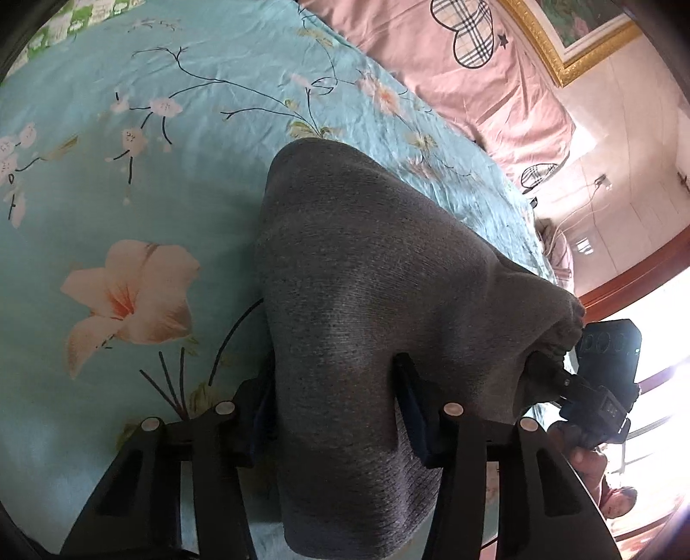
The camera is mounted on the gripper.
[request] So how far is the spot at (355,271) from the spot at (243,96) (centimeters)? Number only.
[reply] 19.2
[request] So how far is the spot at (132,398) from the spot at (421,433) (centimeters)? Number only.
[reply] 10.5
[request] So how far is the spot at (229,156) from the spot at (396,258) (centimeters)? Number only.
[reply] 12.3
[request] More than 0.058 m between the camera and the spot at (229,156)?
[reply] yes
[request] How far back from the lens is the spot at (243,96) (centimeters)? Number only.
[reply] 16.9
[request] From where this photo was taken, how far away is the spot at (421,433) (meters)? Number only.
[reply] 0.071
